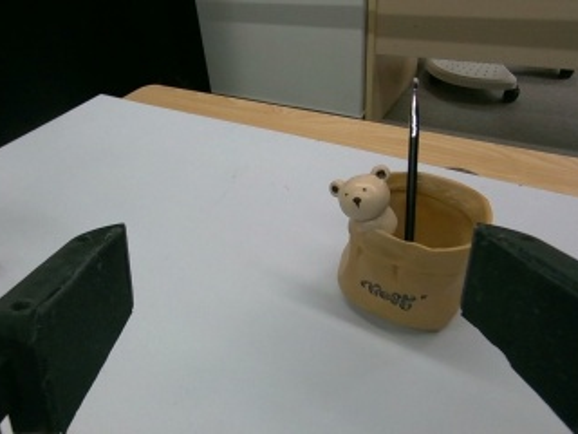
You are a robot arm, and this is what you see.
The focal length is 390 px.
[request] Work out how far point (392, 384) is from the camera's viewpoint. (in inches) Just the number.
[reply] 9.2
[request] Can the camera see the cup right now?
[reply] yes
